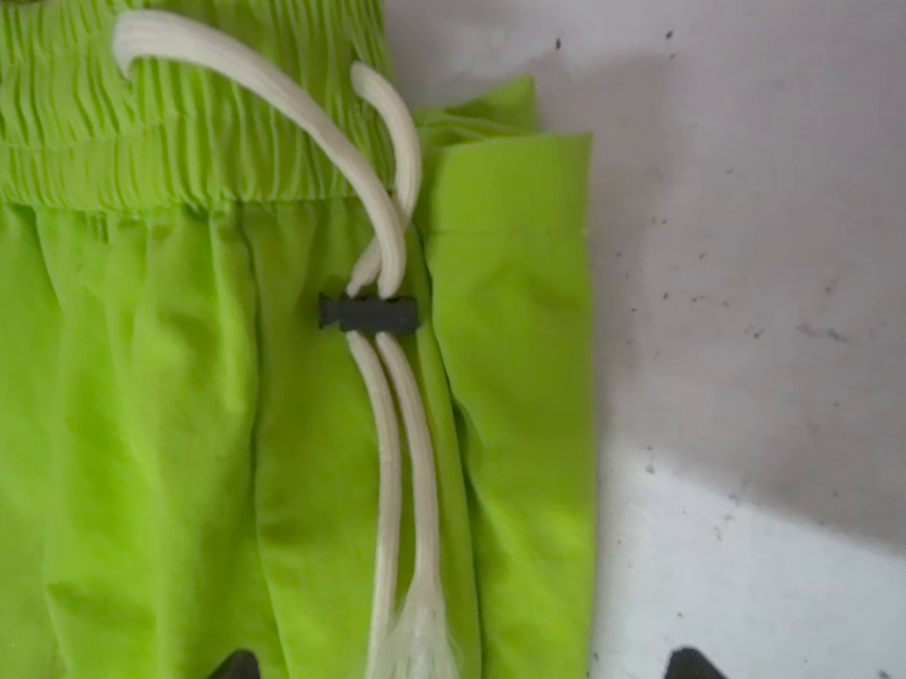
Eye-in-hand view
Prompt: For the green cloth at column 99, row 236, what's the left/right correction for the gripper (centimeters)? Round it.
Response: Seen from the wrist camera, the green cloth at column 99, row 236 is offset from the fingertips by 10 cm left.

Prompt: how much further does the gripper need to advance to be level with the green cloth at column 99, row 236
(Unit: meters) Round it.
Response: Looking down the gripper's axis, the fingertips are behind the green cloth at column 99, row 236 by 0.09 m.

